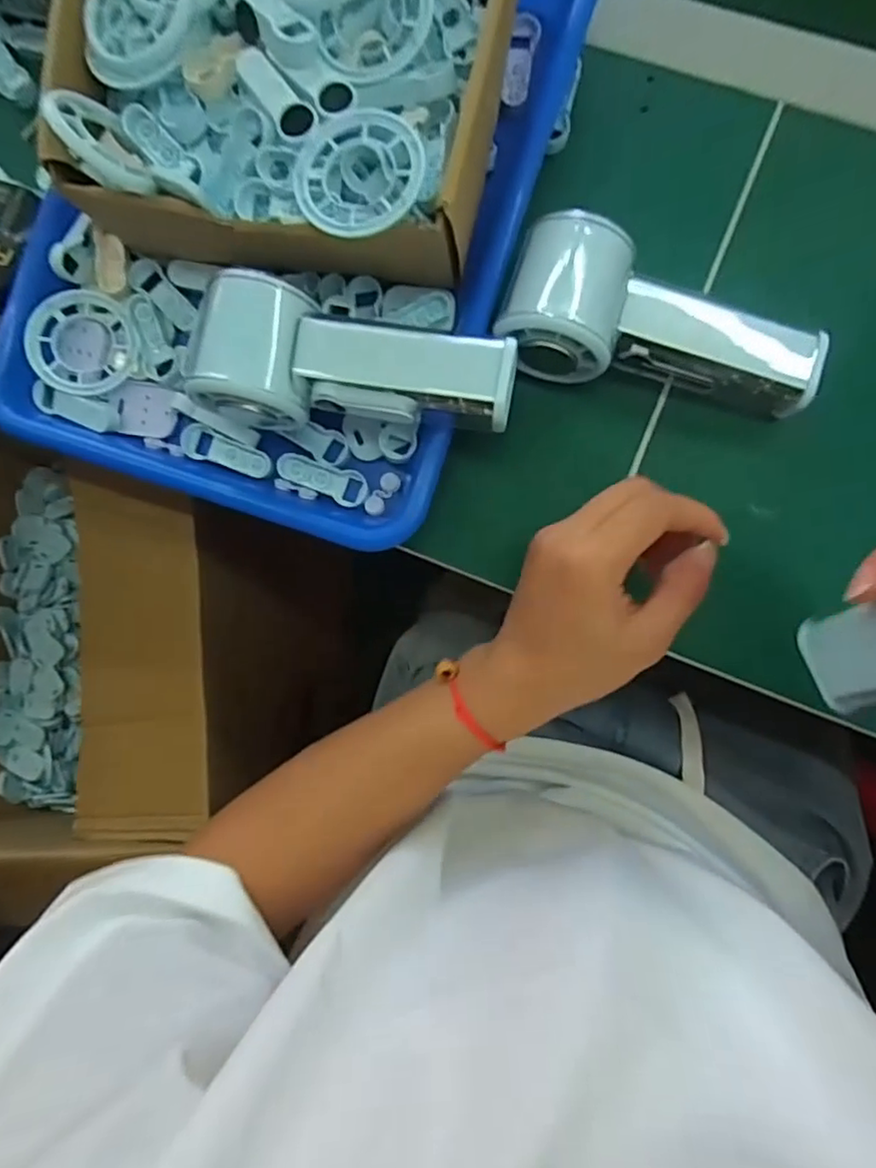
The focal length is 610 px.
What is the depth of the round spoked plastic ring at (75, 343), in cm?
33.9
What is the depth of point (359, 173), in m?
0.26
